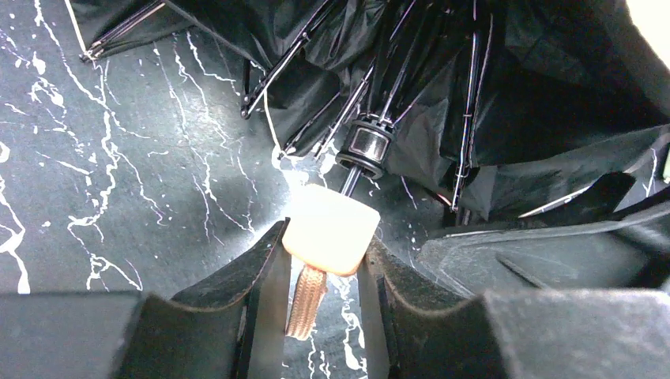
Prompt: What's the range from the camera to pixel (261, 333)? Roughly is fine.
Response: approximately 9 cm

Prompt: Camera distance of pixel (16, 133)? Roughly is fine.
Response: approximately 21 cm

Prompt: How far does pixel (611, 200) lie from the point of view of this shot? Roughly is fine.
Response: approximately 19 cm

Prompt: hey which is further back, pixel (336, 260) or pixel (54, 206)
Response: pixel (54, 206)

Prompt: Distance of pixel (336, 260) relative to pixel (311, 137)? Roughly is fine.
Response: approximately 17 cm

Prompt: Report the point-to-point distance between pixel (332, 184) and pixel (54, 206). Roughly is fine.
Response: approximately 19 cm

Prompt: Looking at this photo, what's the depth of pixel (311, 137)? Roughly is fine.
Response: approximately 26 cm

Prompt: what is distance between pixel (261, 333) and pixel (16, 133)
Roughly is fine.
Response: approximately 23 cm

